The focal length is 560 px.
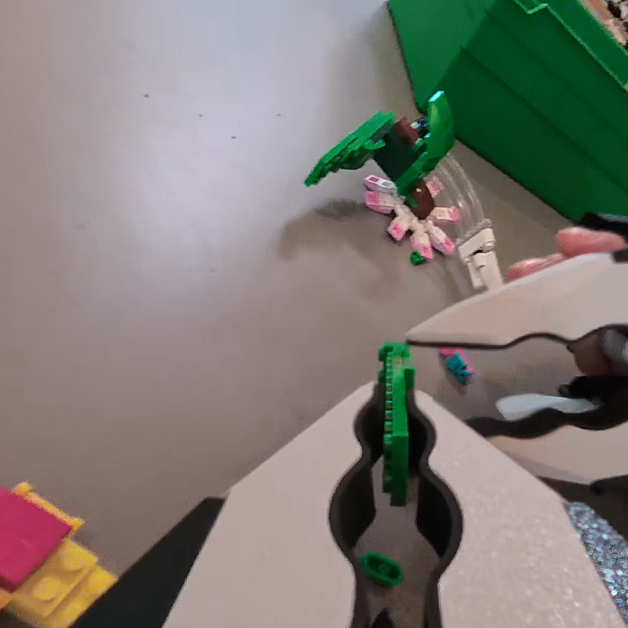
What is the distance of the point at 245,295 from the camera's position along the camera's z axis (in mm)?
229

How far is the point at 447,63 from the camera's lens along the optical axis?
1.461ft

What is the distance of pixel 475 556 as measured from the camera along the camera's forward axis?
75 mm

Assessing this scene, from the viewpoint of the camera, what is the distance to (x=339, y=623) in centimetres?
6.6

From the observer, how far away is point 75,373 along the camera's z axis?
0.557 ft

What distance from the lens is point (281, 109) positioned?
343 mm

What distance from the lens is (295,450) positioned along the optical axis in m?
0.107

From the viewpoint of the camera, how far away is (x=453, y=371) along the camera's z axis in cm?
27.0

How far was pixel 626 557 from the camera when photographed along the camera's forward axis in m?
0.072
